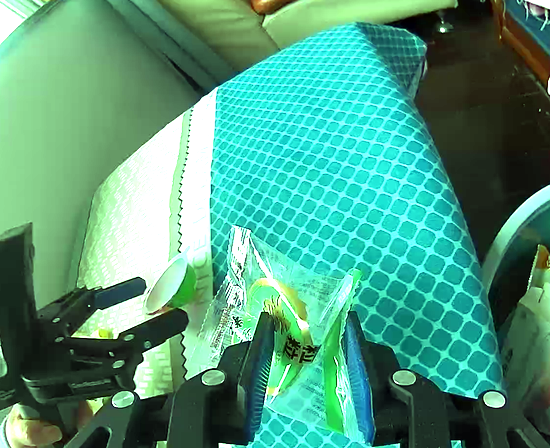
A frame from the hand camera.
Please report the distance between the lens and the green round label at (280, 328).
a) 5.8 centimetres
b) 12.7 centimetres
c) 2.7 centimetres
b)
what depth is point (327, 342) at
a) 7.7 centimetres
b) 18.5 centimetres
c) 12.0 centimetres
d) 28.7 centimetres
c)
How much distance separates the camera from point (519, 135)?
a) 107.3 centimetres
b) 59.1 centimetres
b)
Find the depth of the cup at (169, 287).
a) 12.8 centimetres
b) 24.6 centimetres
b)
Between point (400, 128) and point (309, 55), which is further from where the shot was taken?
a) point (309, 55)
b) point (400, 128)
a)
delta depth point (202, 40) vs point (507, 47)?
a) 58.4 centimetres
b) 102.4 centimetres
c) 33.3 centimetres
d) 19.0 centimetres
c)
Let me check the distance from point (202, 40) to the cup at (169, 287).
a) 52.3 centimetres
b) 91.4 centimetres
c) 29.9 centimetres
b)
